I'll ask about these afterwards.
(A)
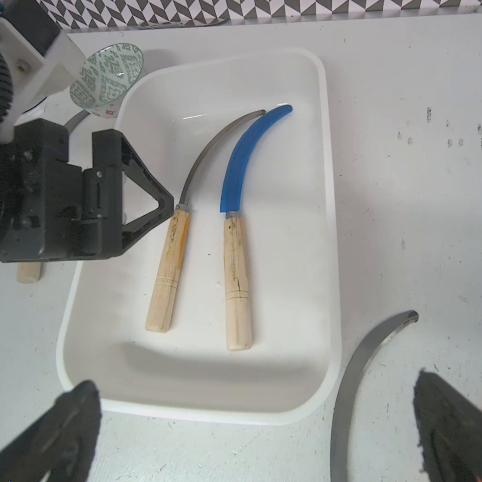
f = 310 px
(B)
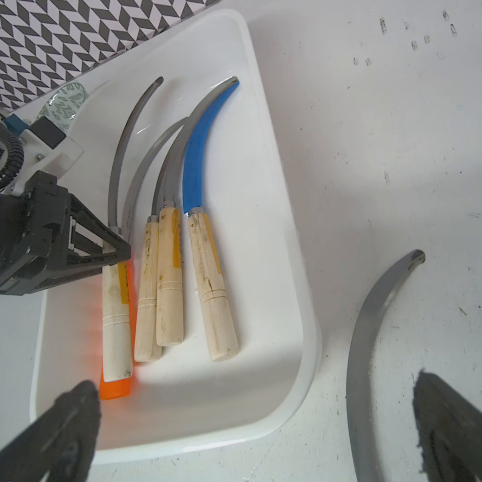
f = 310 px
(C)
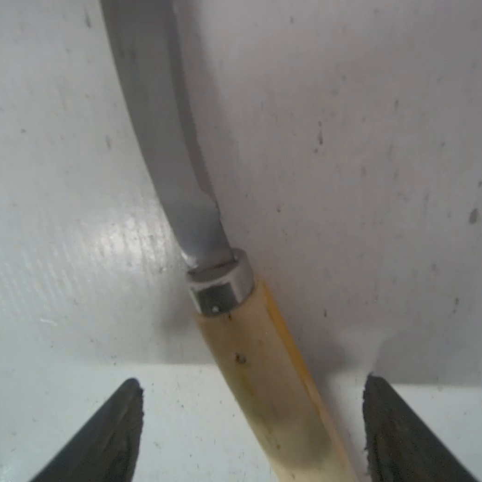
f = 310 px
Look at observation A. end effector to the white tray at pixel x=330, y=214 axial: 18 cm.
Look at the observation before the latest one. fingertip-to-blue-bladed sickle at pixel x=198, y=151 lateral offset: 4 cm to the left.
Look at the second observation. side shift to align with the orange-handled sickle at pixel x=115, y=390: 11 cm to the left.
